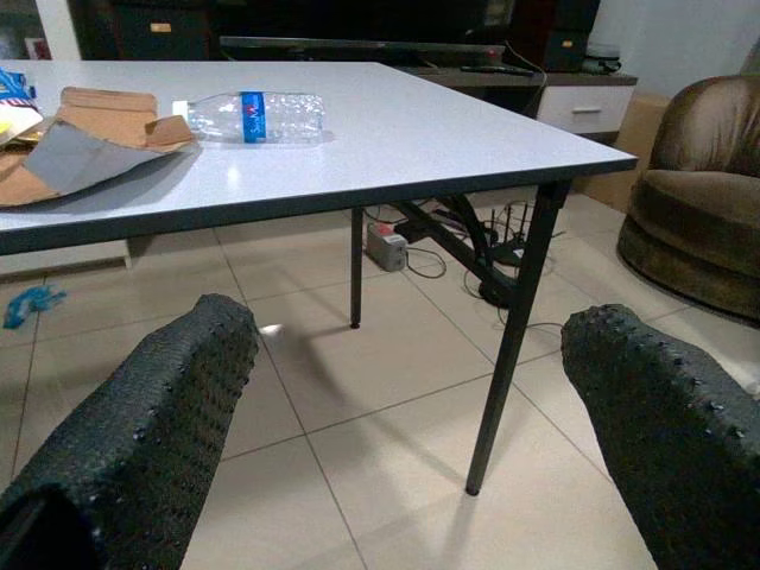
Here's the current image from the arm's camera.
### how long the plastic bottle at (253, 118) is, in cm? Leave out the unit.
14.3

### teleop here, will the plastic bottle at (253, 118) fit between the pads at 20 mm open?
no

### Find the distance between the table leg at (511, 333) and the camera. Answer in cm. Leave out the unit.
73.8

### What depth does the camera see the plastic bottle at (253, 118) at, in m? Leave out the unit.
0.497

